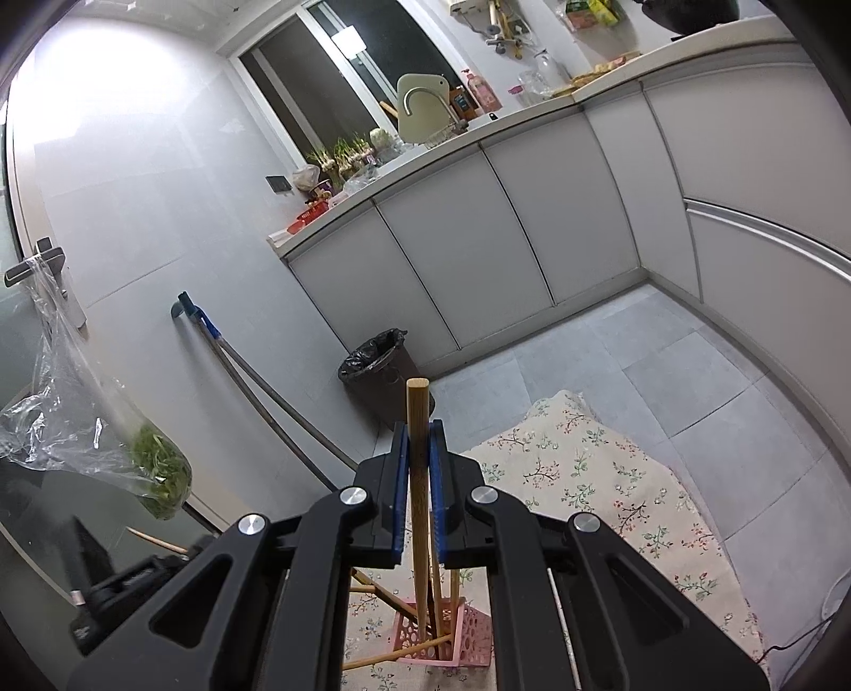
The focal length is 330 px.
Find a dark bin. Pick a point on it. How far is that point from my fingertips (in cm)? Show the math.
Where the fingertips would meet: at (422, 441), depth ≈ 12.9 cm
Dark bin: at (376, 372), depth ≈ 104.2 cm
Forward = object depth − fingertip depth = 104.2 − 12.9 = 91.3 cm
Right of the fingertips ≈ -13.9 cm
Down from the fingertips ≈ 3.1 cm
Distance = √(forward² + right² + down²) = √(91.3² + (-13.9)² + 3.1²) = 92.4 cm
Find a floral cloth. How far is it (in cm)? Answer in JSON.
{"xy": [562, 461], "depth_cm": 42.9}
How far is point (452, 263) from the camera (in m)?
1.105
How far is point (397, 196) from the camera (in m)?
1.002
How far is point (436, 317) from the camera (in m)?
1.214
